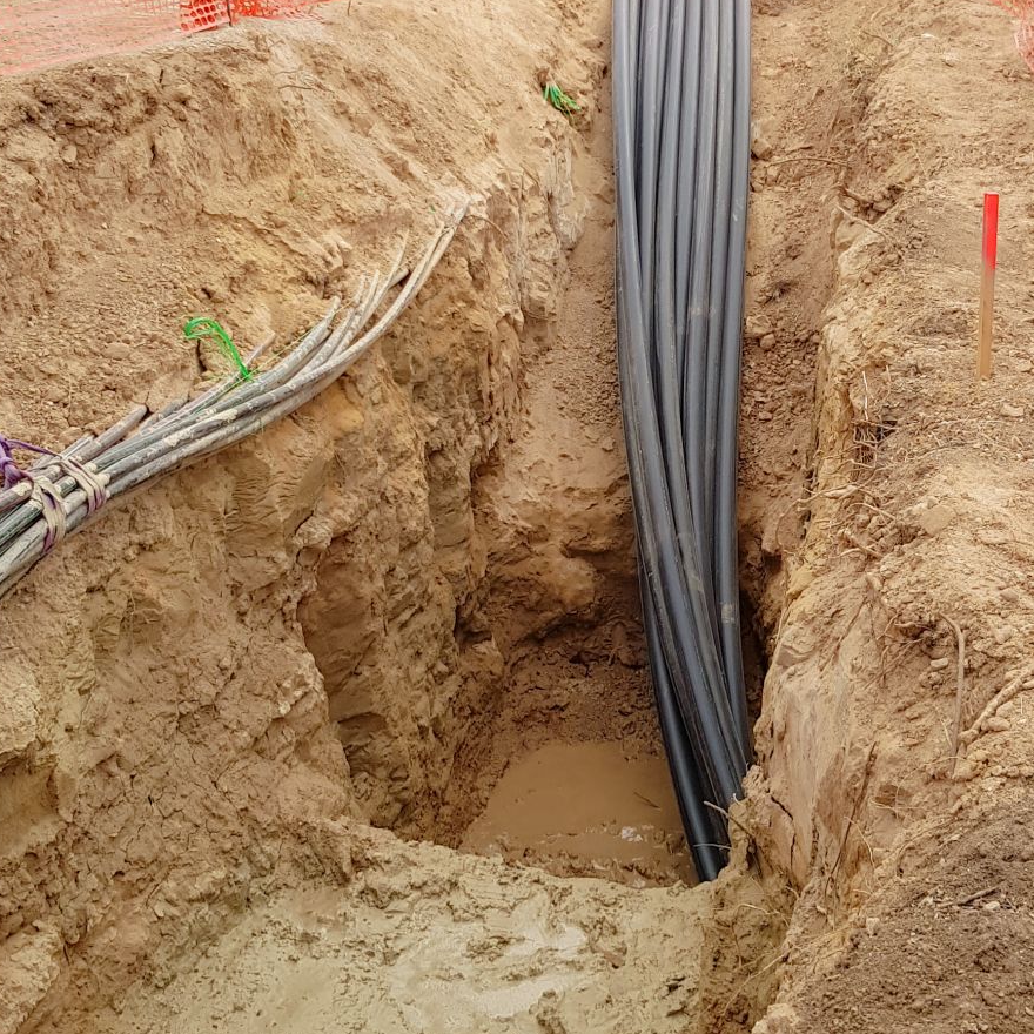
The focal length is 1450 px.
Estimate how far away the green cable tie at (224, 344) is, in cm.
542.6
